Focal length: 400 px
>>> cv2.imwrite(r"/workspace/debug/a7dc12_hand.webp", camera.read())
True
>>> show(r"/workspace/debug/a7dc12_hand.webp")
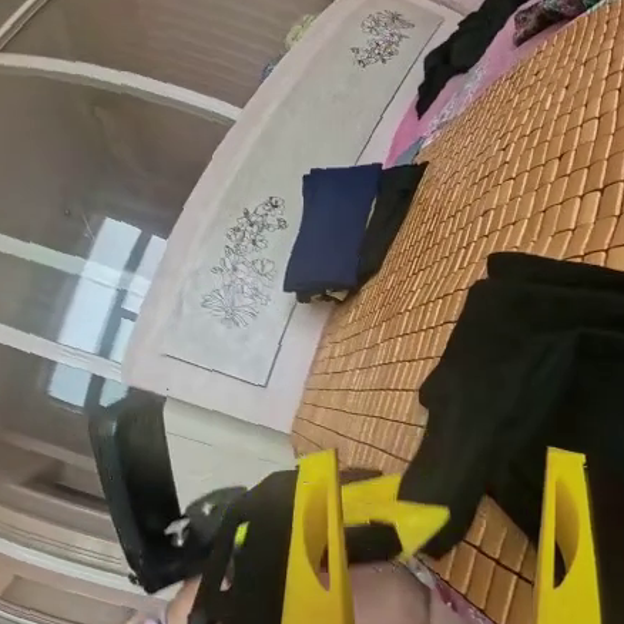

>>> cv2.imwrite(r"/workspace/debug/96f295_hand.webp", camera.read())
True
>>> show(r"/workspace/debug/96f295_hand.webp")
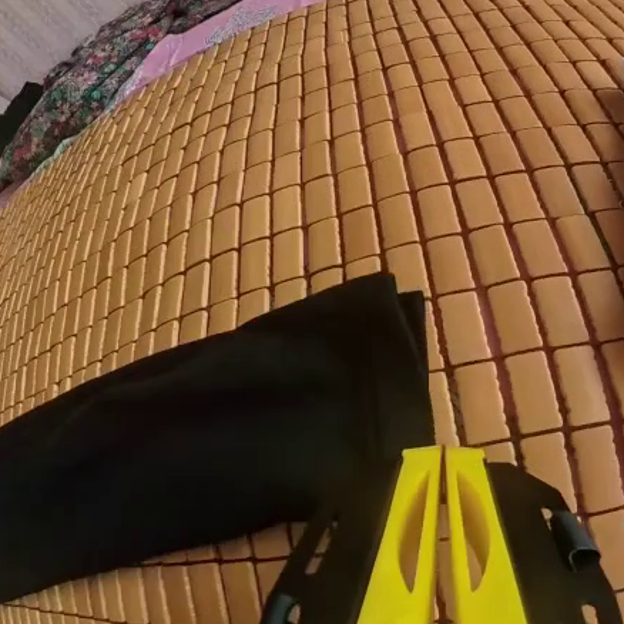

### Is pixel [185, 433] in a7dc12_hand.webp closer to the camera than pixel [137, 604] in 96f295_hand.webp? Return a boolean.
False

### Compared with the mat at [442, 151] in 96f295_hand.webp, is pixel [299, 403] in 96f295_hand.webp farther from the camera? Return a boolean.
False

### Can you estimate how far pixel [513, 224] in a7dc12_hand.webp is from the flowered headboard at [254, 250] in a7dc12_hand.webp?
93.2 cm

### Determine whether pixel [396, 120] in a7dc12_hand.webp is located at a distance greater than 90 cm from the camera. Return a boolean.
True

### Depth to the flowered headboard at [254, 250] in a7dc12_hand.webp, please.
124.7 cm

